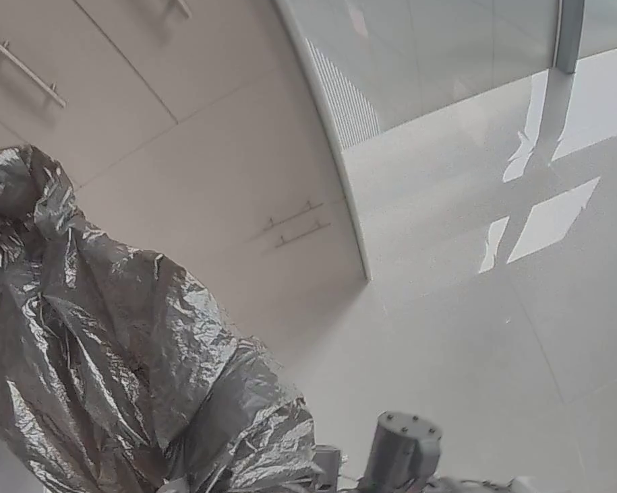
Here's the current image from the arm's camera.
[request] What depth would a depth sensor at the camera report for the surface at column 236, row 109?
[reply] Close to 57.8 centimetres.
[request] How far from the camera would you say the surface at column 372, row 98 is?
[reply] Approximately 132.8 centimetres.
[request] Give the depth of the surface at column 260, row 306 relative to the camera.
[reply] The surface at column 260, row 306 sits about 116.3 centimetres away.
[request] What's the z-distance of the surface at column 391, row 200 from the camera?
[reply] Roughly 133.2 centimetres.
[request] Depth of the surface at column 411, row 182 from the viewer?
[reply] The camera is 134.6 centimetres from the surface at column 411, row 182.
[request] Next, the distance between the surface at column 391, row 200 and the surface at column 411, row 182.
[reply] Roughly 10.6 centimetres.
